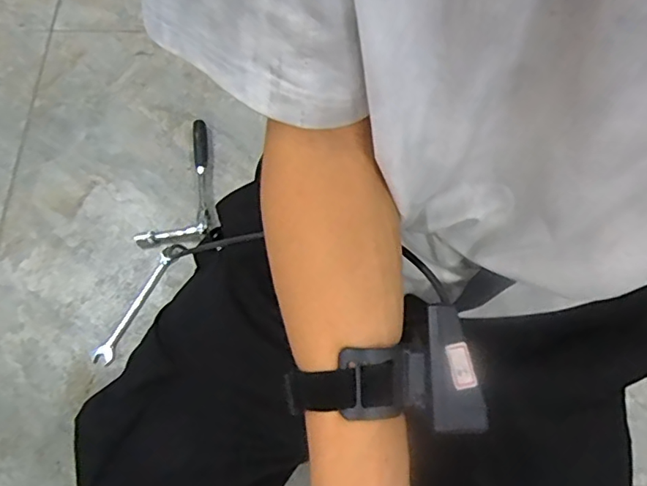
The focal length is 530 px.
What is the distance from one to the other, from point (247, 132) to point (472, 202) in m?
0.56

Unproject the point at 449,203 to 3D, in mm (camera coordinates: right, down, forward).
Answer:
(80, -25, 338)

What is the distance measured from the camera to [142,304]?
2.445 ft

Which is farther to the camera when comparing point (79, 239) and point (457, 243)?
point (79, 239)

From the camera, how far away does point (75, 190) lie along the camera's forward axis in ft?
2.65

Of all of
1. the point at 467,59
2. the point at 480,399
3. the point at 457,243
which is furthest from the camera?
the point at 457,243

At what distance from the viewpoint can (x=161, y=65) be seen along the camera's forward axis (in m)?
0.88

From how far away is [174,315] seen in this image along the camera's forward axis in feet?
1.54

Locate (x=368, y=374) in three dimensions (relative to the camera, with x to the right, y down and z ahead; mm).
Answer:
(23, 66, 269)

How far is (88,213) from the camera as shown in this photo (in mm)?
800

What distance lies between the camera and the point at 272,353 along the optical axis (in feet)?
1.45

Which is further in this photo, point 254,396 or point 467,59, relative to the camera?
point 254,396

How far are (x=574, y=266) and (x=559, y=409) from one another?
11.8cm

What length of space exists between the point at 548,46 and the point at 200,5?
15.8 cm

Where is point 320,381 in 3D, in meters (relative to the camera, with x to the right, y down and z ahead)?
(-0.002, 0.071, 0.272)

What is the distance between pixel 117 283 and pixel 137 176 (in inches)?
6.63

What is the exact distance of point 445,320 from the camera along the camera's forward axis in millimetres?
300

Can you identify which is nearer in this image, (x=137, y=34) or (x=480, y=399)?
(x=480, y=399)

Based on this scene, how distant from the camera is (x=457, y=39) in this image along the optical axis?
0.21 meters

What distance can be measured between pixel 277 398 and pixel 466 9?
0.34 metres

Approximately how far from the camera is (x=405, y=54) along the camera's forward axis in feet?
0.73

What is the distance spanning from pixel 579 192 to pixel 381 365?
12.8cm

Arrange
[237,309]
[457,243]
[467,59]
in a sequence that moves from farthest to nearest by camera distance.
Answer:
[237,309], [457,243], [467,59]
